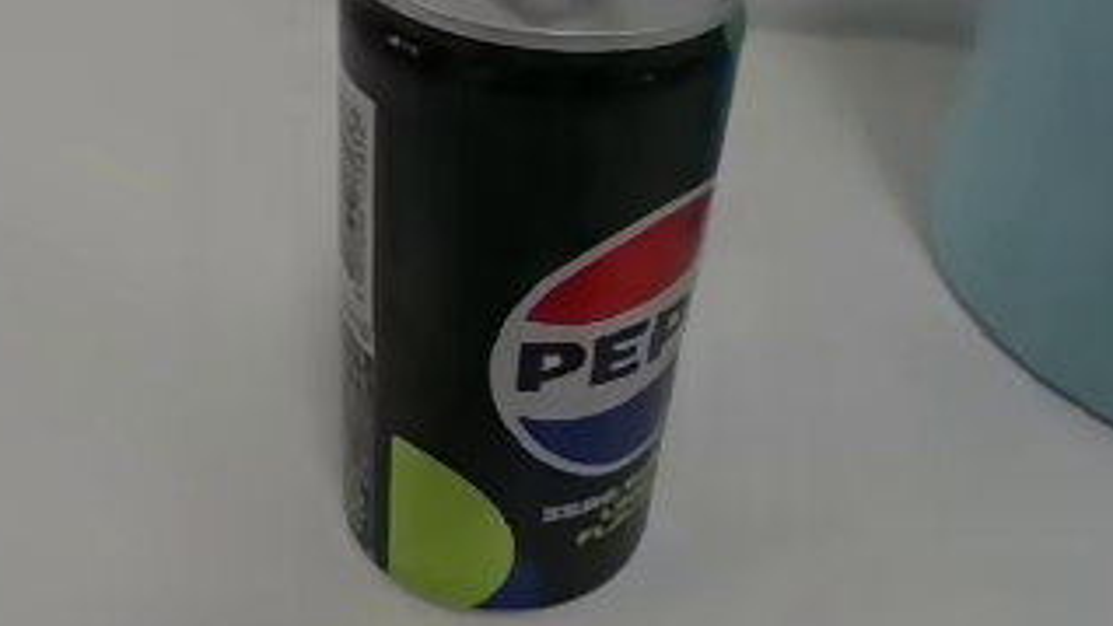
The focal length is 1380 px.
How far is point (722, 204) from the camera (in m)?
0.321
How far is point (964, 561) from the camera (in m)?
0.238
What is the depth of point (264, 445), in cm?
24.2
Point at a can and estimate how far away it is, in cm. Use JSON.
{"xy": [530, 117], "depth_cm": 15.9}
